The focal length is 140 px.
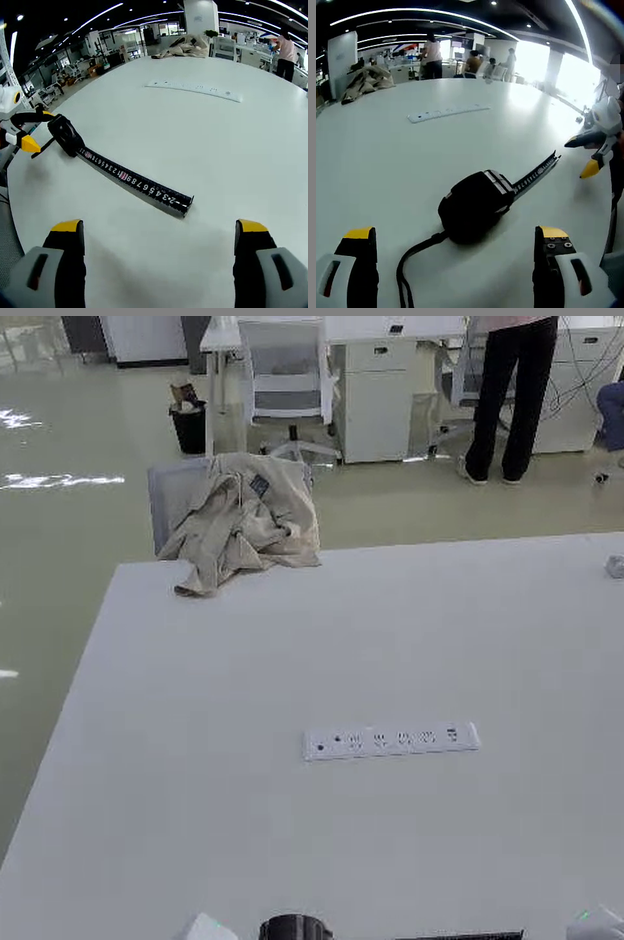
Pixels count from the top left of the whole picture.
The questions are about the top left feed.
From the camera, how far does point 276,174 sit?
0.508 ft

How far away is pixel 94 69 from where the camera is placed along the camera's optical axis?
12.017 feet

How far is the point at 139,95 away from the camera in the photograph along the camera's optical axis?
379 millimetres

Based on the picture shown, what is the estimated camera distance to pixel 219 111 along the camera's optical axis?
272 millimetres

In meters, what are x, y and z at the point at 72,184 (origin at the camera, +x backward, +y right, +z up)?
(-0.215, -0.151, -0.055)

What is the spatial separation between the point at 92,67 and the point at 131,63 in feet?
14.327

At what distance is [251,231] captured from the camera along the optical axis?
0.223 ft

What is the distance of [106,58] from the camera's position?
3725 millimetres

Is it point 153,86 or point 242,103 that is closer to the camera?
point 242,103

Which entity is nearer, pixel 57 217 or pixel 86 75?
pixel 57 217

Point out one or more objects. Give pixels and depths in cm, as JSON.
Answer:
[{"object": "blade", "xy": [135, 182], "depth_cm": 18.4}]

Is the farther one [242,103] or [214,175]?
[242,103]

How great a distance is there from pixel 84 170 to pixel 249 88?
0.538 meters

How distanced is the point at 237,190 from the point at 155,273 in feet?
0.505

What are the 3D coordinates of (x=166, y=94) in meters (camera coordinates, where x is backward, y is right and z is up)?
(-0.352, 0.035, 0.166)

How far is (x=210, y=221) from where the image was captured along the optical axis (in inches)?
5.58

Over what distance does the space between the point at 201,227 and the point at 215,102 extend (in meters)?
0.289

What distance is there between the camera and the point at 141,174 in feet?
0.665
